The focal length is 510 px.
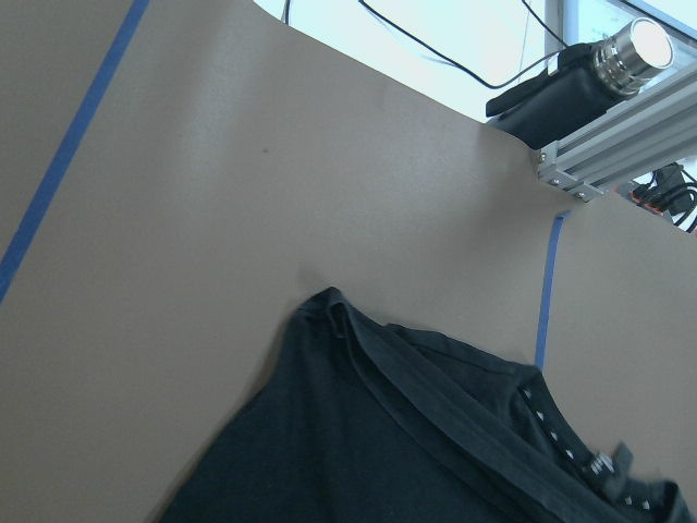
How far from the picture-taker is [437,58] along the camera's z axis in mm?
618

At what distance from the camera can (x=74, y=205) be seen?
325 mm

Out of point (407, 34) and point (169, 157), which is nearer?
point (169, 157)

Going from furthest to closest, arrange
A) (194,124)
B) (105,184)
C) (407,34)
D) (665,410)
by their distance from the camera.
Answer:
(407,34), (665,410), (194,124), (105,184)

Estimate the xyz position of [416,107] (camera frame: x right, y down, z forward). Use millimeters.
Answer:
(60, -140, 450)

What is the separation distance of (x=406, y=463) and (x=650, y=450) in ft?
0.82

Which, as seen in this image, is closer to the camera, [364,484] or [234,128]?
[364,484]

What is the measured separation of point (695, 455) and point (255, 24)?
1.817 feet

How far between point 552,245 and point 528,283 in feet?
0.17

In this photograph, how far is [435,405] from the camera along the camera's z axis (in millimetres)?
386

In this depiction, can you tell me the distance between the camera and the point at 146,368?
31.9 centimetres

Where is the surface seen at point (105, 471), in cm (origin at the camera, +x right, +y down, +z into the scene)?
(-14.4, 12.2, 29.8)

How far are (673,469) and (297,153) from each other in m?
0.44

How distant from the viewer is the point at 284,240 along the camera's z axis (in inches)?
14.75

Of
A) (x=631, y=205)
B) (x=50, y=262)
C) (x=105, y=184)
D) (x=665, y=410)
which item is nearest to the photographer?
(x=50, y=262)

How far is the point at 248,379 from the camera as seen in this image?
0.34m

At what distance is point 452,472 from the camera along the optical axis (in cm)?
37.8

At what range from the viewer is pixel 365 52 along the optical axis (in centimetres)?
57.8

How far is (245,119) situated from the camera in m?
0.39

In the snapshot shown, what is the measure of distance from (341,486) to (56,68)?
342 millimetres

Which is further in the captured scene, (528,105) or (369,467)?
(528,105)

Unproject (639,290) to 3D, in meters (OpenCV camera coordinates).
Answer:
(0.289, 0.026, 0.503)

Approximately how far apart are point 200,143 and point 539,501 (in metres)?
0.38
